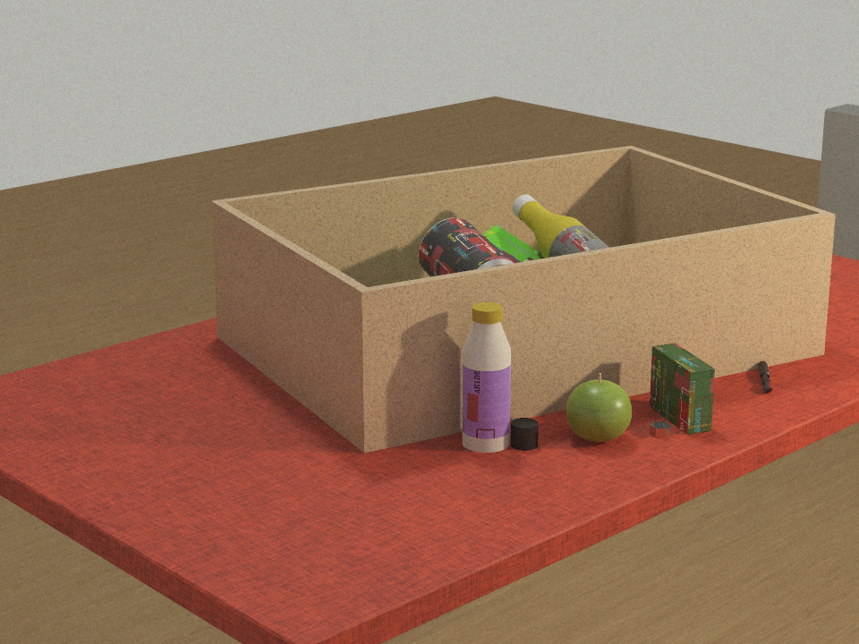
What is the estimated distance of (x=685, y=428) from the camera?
5.589ft

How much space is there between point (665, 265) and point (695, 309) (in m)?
0.07

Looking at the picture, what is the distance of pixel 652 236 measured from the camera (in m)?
2.18

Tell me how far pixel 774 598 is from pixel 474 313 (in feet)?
6.25

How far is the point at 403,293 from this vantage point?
1.63 metres

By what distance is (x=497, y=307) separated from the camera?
163.5 cm

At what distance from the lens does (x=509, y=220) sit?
84.03 inches

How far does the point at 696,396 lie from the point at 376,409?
33.0 centimetres

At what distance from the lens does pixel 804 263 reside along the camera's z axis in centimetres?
187.5

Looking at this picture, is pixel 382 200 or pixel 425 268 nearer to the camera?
pixel 425 268

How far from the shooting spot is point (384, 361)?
1.64 m

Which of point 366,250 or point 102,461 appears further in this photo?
point 366,250

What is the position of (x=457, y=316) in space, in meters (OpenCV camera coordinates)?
(0.028, -0.006, 1.667)

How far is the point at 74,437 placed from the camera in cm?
169.9

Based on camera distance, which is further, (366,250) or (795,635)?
(795,635)

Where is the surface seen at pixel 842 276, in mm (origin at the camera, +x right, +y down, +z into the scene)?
(556, -61, 2220)

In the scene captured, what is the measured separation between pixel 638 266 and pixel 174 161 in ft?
17.65

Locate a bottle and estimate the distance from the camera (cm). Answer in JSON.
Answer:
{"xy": [486, 382], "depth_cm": 163.6}
